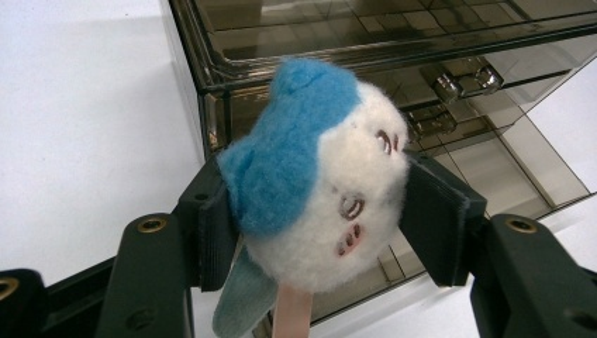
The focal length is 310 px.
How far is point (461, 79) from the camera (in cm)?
13.7
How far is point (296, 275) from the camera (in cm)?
7.7
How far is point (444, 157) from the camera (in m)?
0.224
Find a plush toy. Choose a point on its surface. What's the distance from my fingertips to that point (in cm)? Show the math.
Where the fingertips would meet: pixel (326, 174), depth ~ 11.2 cm
Plush toy: pixel (320, 175), depth ~ 7.0 cm
Forward = object depth - fingertip depth = 7.0 - 11.2 = -4.2 cm
Right of the fingertips ~ -0.5 cm
Down from the fingertips ~ -0.1 cm
Straight-line distance = sqrt(forward**2 + right**2 + down**2) = sqrt((-4.2)**2 + (-0.5)**2 + (-0.1)**2) = 4.2 cm
